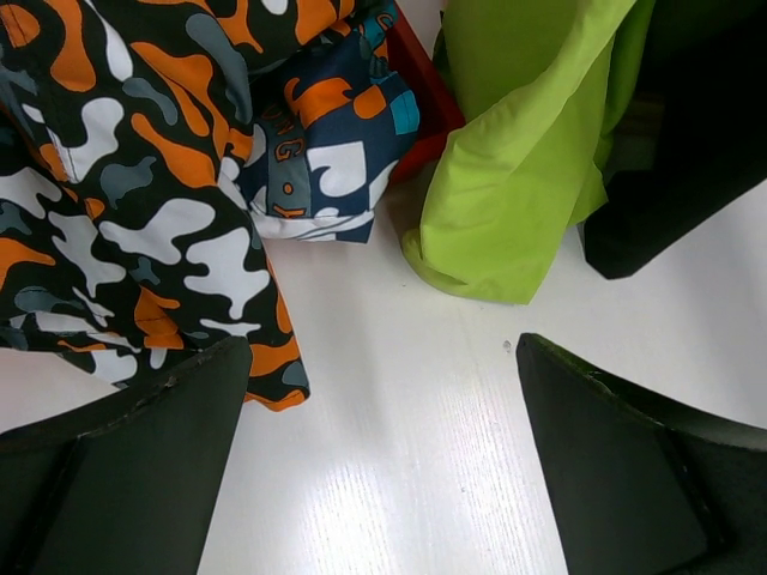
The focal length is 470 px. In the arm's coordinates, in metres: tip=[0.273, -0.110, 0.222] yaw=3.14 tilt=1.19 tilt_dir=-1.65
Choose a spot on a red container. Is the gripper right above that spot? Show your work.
Red container: pixel (409, 59)
Going straight down, the gripper lands at: (333, 398)
Error right in the picture: about 0.045 m
Error up in the picture: about 0.247 m
Picture right, in the arm's axes = (cos(yaw), sin(yaw)) = (cos(3.14), sin(3.14)) = (-1.000, 0.002)
Picture up, in the arm's axes = (-sin(yaw), cos(yaw)) = (-0.002, -1.000)
Move = error right * picture right + error up * picture up = 0.045 * (-1.000, 0.002) + 0.247 * (-0.002, -1.000) = (-0.045, -0.247) m
Target = tip + move = (0.273, -0.110) + (-0.045, -0.247) = (0.228, -0.357) m
Length of the move = sqrt((-0.045)^2 + (-0.247)^2) = 0.251 m
Lined up (within 0.02 m)? 0.251 >= 0.02, so no
